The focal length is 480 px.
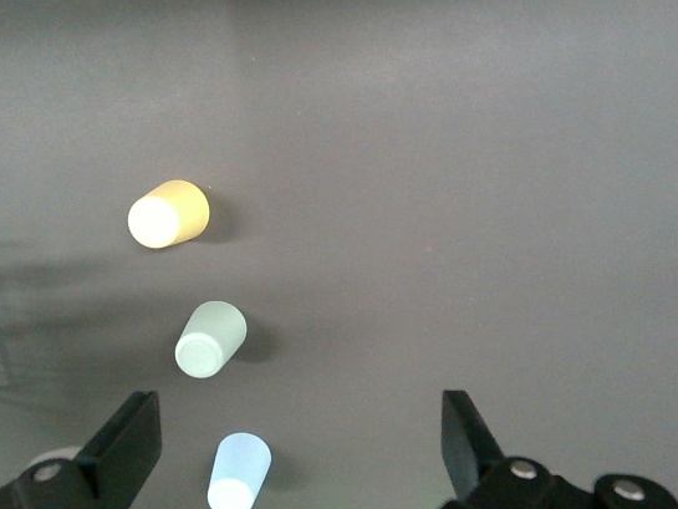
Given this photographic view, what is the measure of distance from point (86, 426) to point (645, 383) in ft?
2.497

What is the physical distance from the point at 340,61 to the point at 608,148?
0.332m

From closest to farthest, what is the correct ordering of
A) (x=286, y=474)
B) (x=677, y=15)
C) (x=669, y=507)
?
(x=669, y=507)
(x=677, y=15)
(x=286, y=474)

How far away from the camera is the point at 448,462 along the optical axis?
14.4 cm

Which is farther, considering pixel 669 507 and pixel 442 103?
pixel 442 103

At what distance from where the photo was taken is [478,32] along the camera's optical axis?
0.537 metres

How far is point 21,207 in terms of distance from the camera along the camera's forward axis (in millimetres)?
592

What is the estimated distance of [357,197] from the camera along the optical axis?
1.923ft

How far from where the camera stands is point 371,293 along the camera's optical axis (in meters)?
0.617

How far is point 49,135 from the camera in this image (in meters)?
0.569

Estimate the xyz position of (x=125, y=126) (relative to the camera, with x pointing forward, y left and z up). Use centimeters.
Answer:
(56.6, 25.9, 15.5)

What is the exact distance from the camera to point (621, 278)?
1.999 ft

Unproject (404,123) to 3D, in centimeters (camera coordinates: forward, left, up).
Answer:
(56.4, -7.7, 15.4)

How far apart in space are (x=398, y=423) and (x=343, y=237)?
270 mm

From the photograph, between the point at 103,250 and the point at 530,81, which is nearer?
the point at 530,81

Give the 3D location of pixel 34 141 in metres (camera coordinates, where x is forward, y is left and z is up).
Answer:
(0.571, 0.375, 0.139)

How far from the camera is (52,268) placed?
61.2cm

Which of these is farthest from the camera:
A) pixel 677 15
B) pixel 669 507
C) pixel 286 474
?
pixel 286 474

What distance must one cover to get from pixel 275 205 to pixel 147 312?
22.4 centimetres

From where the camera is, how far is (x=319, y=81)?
0.552 metres

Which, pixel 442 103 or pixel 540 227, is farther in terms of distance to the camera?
pixel 540 227

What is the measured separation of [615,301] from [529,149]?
0.226 metres

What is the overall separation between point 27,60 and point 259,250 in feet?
1.167
